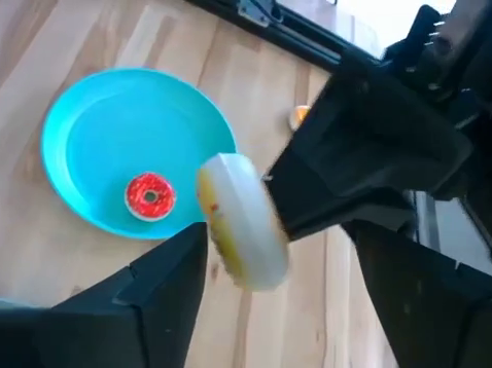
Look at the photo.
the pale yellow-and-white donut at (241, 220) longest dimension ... 0.04 meters
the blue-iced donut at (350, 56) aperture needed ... blue-iced donut not found
